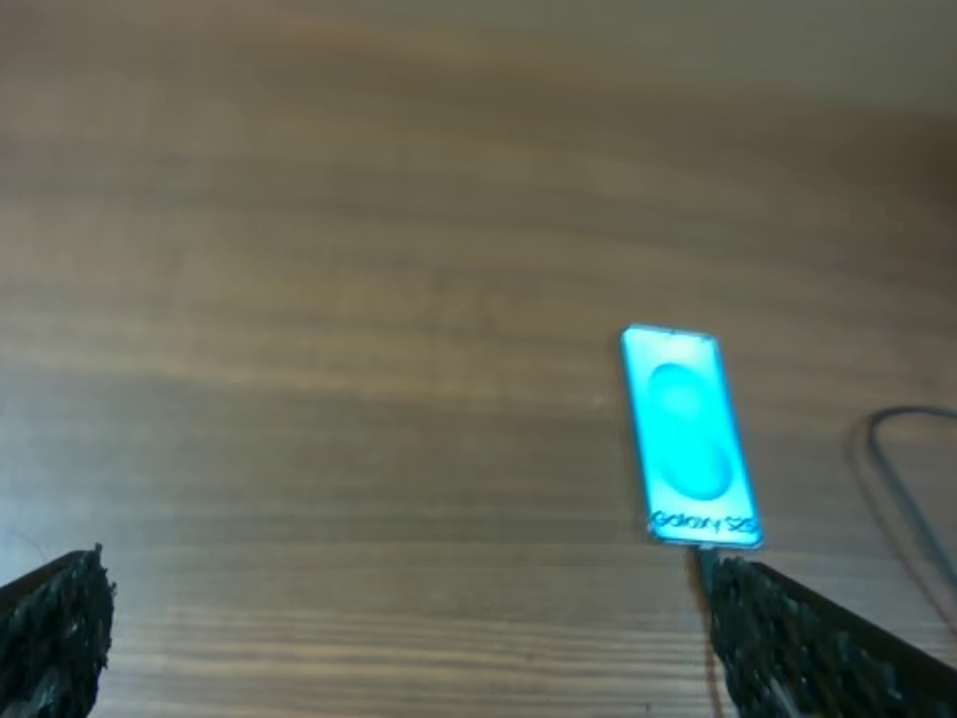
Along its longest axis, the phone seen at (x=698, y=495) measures 14.2 centimetres.
